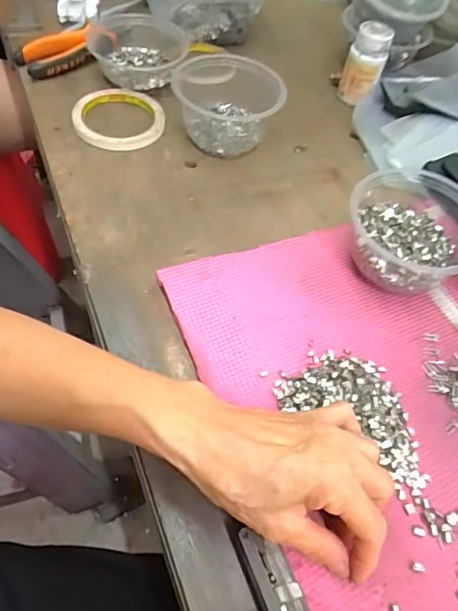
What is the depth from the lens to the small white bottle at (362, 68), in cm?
57.1
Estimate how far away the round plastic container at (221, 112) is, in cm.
53.0
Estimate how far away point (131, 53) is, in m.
0.552
